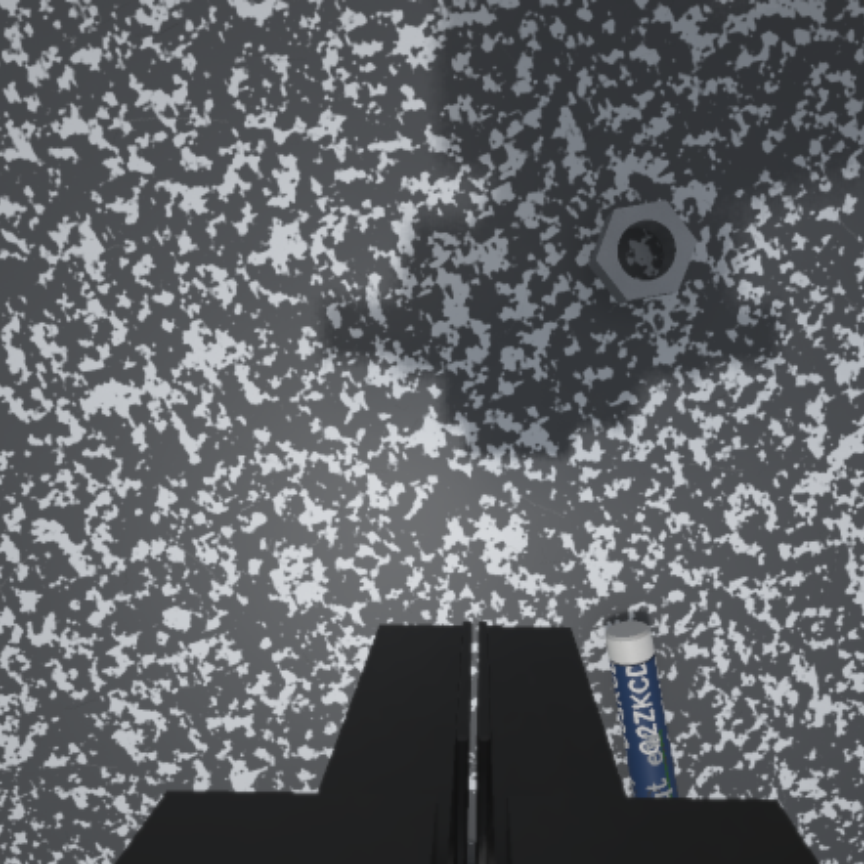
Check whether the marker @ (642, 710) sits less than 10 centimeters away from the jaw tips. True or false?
False
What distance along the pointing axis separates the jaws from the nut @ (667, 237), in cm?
Approx. 10.9 centimeters
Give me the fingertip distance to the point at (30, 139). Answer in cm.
Approx. 20.9 centimeters
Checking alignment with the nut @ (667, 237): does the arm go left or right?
Right
